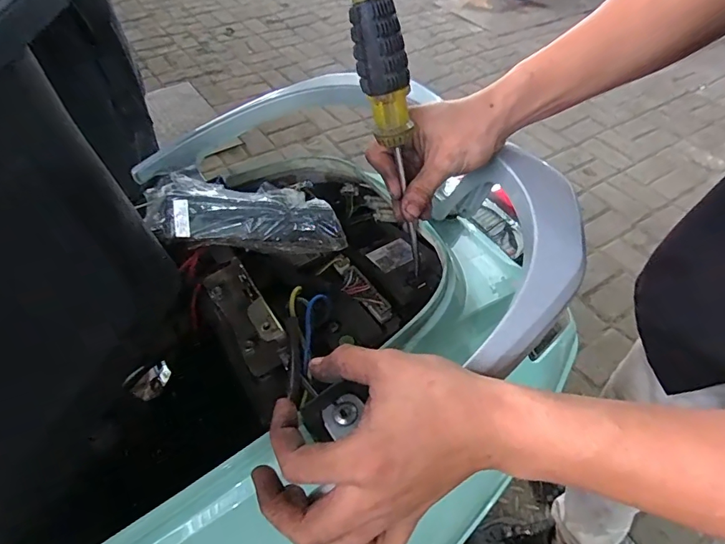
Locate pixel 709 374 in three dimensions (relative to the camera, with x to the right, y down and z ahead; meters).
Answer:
(0.344, 0.101, 0.445)

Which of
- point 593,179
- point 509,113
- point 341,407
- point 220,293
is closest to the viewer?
point 341,407

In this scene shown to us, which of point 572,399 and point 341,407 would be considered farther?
point 341,407

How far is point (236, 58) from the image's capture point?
2.425 meters

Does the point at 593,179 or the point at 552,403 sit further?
the point at 593,179

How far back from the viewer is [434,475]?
0.217 meters

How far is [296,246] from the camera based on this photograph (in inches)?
15.62

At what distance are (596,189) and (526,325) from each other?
5.443ft

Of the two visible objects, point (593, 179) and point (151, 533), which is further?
point (593, 179)

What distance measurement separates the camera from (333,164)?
462 mm

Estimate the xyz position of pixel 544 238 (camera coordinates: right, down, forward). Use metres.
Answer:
(0.125, -0.023, 0.307)

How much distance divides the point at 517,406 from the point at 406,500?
0.233 ft

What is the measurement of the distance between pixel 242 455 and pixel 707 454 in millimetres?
236

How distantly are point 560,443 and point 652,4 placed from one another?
1.010 ft

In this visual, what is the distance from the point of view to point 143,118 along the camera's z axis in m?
0.547

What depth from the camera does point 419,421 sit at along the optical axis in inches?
8.49

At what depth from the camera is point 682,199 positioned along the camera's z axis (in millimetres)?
1672

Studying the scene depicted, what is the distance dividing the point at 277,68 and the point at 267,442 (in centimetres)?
242.0

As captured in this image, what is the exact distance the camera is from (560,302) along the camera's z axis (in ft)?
0.935

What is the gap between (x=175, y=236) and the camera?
1.163 ft

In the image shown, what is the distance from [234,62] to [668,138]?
2.127 meters

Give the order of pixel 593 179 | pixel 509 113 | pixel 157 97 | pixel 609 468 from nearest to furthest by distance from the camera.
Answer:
pixel 609 468 → pixel 509 113 → pixel 593 179 → pixel 157 97

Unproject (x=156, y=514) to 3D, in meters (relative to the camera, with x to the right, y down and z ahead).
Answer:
(-0.116, 0.137, 0.253)
